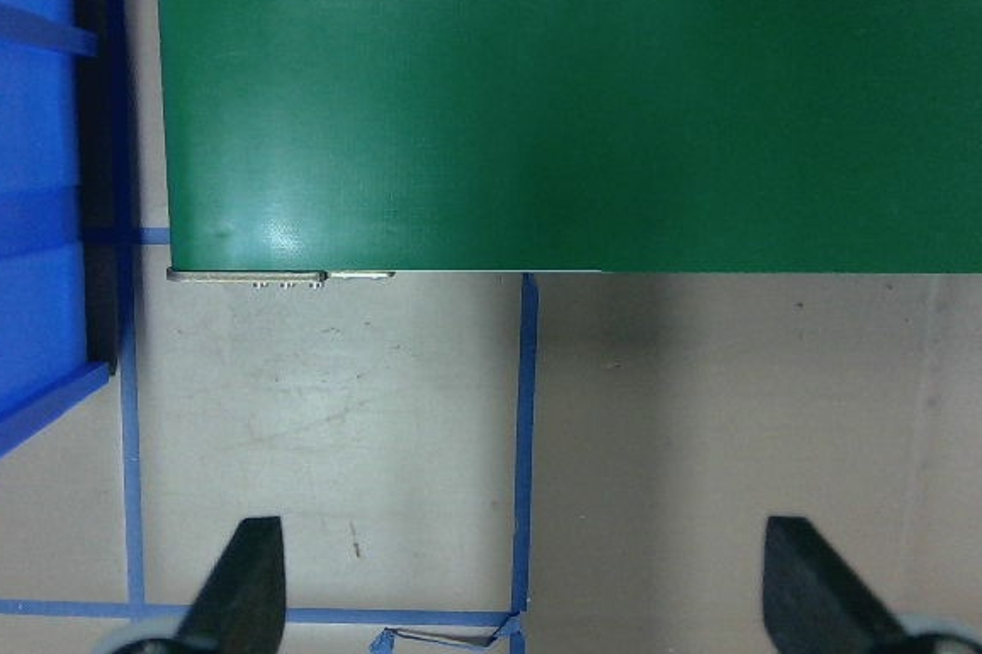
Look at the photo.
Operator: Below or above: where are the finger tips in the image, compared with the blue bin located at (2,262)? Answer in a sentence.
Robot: In the image, the finger tips are below the blue bin located at (2,262).
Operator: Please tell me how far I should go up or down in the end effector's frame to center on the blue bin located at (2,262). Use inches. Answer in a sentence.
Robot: Nudge it 1.1 inches up.
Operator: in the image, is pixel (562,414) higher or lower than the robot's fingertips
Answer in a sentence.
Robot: Pixel (562,414) is higher in the image.
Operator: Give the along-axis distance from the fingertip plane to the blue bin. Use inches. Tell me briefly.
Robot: Around 8.5 inches forward.
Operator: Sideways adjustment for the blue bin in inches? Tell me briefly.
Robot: Roughly 9.3 inches left for the blue bin.
